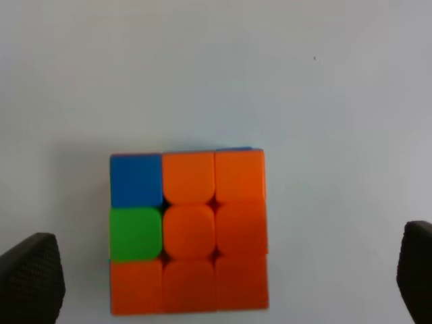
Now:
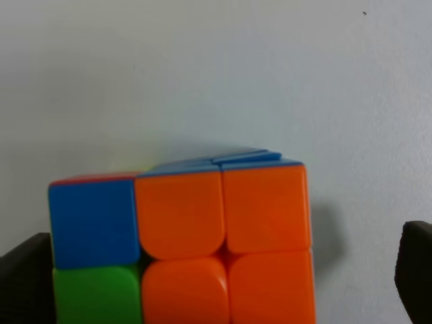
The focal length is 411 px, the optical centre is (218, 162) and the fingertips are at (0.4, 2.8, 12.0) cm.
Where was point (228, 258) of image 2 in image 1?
[216, 206]
